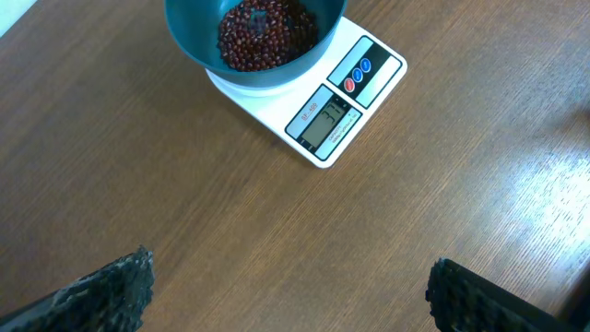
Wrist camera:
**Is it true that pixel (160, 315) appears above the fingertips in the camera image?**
no

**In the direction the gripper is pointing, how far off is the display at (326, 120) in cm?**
about 23.9 cm

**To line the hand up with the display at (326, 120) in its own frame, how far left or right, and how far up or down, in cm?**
3.3 cm to the right and 2.4 cm down

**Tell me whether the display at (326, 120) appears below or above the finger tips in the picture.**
above

